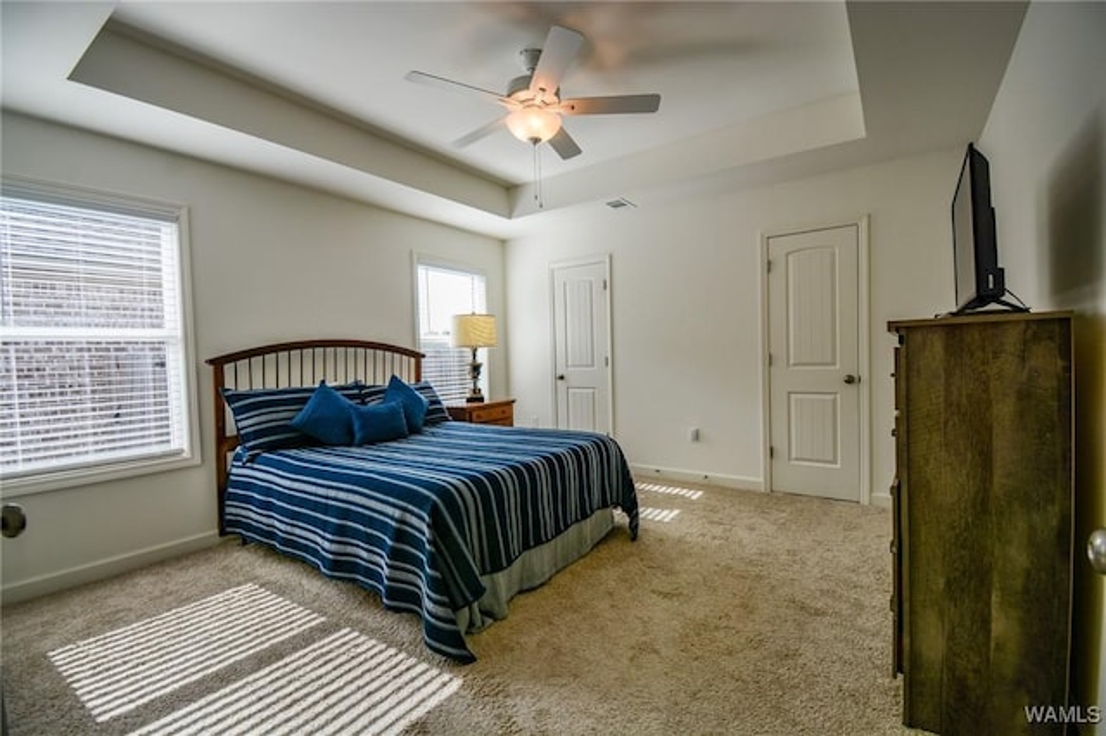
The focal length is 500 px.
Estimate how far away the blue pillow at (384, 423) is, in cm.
329.7
